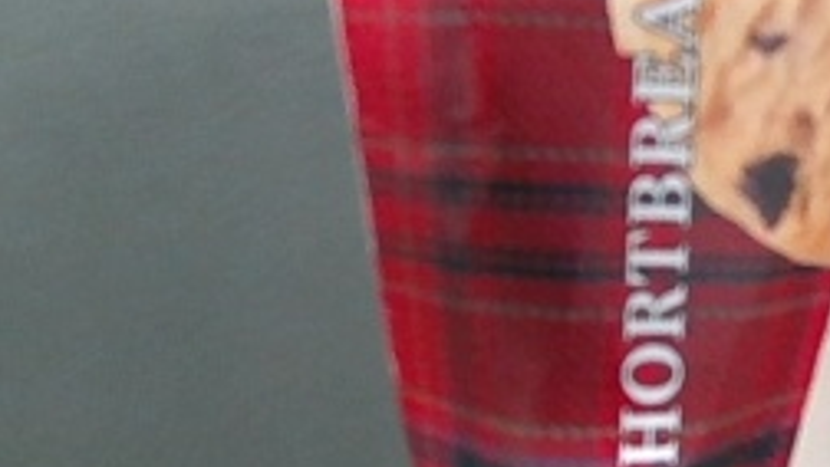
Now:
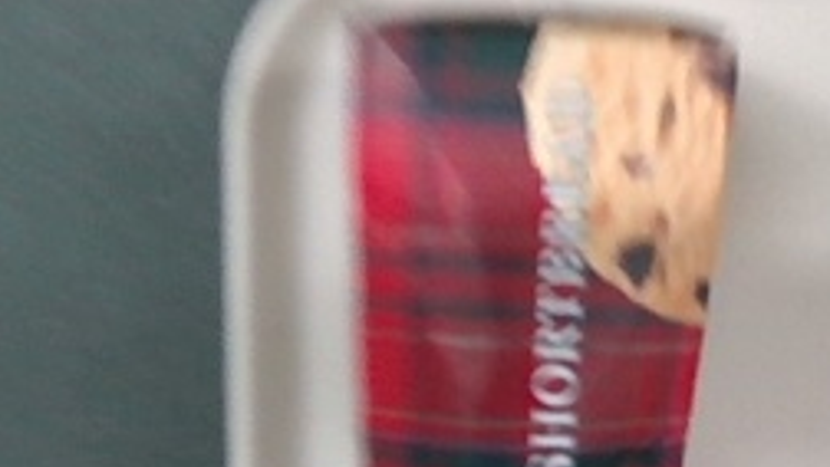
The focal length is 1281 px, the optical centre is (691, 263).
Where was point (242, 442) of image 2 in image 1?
hidden
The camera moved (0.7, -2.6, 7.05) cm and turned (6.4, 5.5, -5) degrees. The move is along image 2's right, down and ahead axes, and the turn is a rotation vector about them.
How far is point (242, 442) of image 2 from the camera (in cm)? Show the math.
In image 1: hidden, so can't triangulate
Depth by eye ~ 21.5 cm
